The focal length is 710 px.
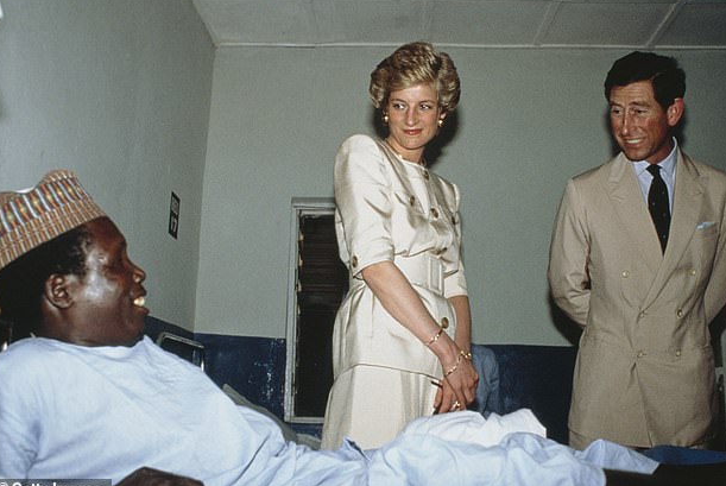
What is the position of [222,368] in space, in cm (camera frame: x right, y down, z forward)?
(-99, 89, 506)

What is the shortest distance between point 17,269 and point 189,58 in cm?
341

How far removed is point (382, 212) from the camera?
252 centimetres

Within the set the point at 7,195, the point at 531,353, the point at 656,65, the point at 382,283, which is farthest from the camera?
the point at 531,353

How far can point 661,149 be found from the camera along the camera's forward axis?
3205mm

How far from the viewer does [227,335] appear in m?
5.11

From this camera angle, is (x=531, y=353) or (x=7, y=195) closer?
(x=7, y=195)

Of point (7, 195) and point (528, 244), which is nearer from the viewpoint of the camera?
point (7, 195)

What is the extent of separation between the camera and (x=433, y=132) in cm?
278

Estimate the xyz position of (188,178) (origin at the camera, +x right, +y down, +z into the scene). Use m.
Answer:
(-1.19, -0.44, 4.89)

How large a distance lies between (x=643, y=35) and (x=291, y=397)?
12.1 feet

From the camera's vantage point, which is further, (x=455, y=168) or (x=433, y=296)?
(x=455, y=168)

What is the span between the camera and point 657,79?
3.14 m

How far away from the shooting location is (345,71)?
548 centimetres

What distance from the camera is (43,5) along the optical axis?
9.03 ft

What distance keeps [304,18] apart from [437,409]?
139 inches

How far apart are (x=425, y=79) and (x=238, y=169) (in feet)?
9.49

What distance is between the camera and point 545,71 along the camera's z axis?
5456mm

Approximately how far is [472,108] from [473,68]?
1.06 ft

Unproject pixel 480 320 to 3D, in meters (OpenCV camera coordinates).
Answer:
(0.85, 0.56, 5.14)

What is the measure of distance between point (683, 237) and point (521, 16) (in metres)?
2.59

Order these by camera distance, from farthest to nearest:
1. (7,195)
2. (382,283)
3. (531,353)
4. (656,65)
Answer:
(531,353), (656,65), (382,283), (7,195)

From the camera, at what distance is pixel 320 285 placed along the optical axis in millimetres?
5294
